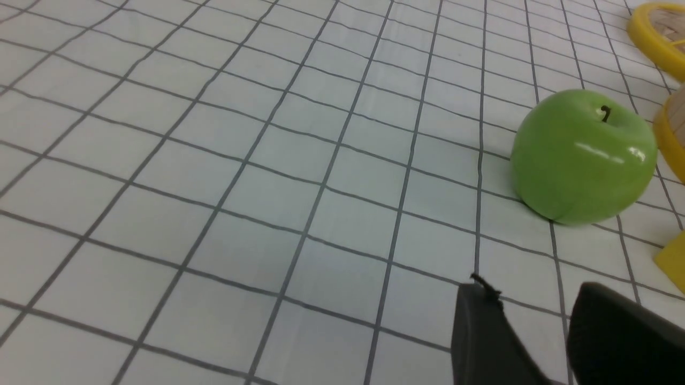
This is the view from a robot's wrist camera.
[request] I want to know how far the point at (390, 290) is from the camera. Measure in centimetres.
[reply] Around 24.6 centimetres.
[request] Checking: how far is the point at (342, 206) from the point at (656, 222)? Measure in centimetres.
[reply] I get 21.9 centimetres.
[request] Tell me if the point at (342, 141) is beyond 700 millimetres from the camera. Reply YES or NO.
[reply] NO.
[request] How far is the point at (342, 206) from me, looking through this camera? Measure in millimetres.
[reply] Looks like 279 millimetres.
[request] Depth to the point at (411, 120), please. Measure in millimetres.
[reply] Around 351 millimetres.
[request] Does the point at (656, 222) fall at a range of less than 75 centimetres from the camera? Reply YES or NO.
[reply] YES.
